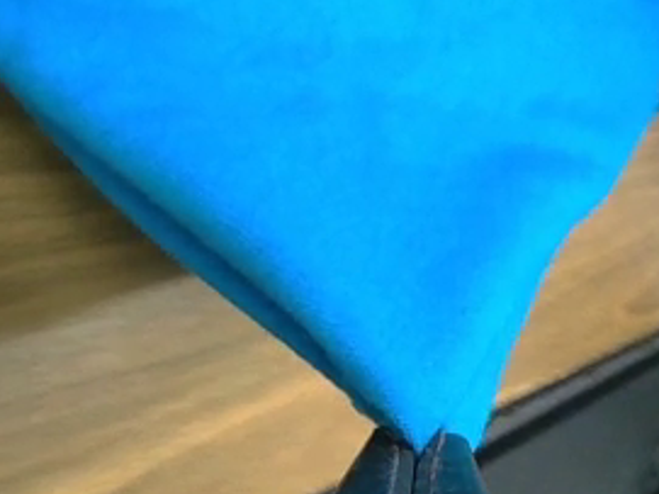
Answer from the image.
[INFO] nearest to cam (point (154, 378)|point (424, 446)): point (424, 446)
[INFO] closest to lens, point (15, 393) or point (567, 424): point (15, 393)
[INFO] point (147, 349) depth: 192mm
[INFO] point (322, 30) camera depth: 190mm
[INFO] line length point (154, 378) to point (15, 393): 29mm
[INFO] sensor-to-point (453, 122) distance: 215mm
